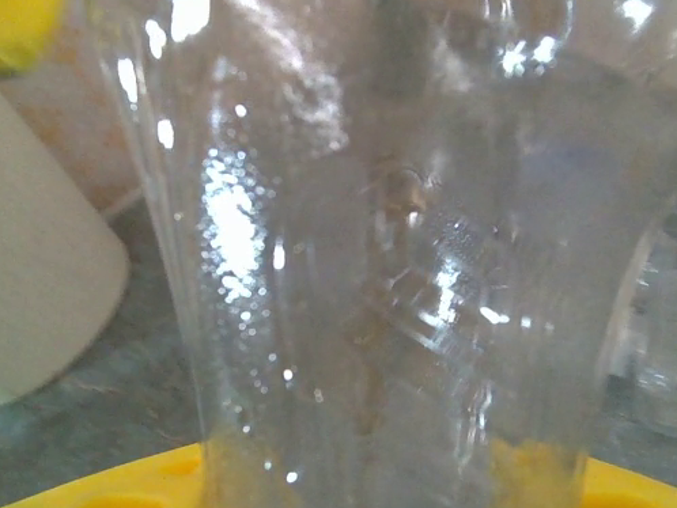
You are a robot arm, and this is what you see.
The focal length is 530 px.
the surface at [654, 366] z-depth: 26.4 cm.
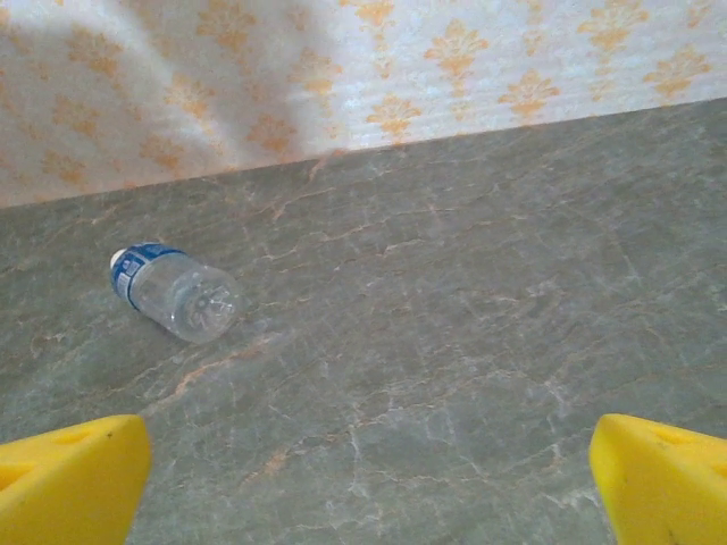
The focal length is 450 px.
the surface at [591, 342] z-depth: 32.9 cm.
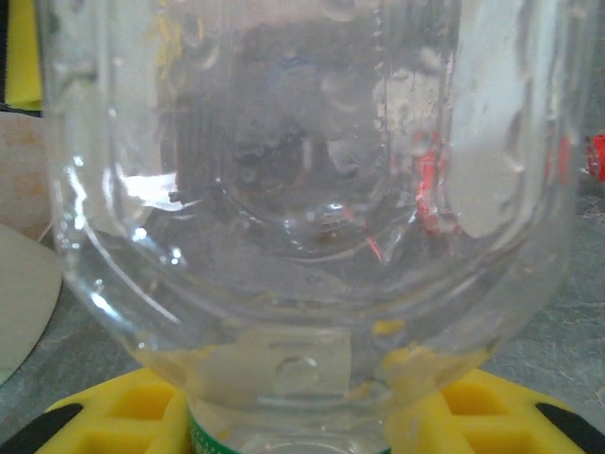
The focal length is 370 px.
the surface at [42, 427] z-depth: 5.7 cm.
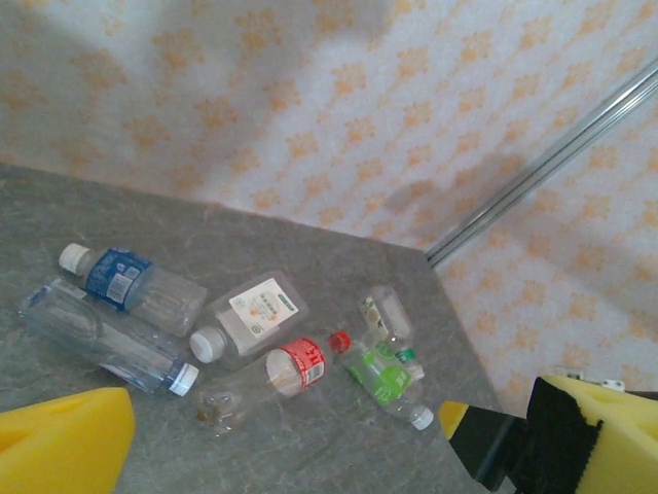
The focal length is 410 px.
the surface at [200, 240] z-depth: 60.9 cm.
